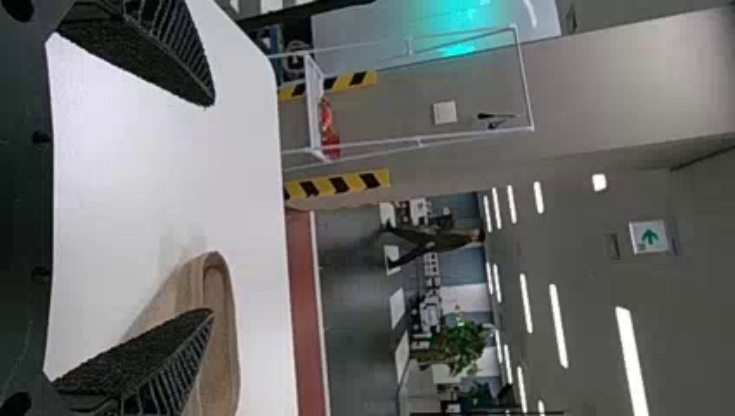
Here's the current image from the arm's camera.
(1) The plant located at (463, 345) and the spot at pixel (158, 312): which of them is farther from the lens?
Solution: The plant located at (463, 345) is the farther one.
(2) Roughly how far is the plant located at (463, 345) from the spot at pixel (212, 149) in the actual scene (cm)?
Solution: About 943.6 cm, straight-line.
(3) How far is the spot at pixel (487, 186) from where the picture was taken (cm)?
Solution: Somewhere near 273.5 cm.
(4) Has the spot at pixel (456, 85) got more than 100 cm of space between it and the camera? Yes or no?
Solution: yes
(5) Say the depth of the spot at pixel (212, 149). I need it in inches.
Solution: I'd estimate 18.6 in.
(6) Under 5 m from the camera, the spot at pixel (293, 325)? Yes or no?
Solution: yes
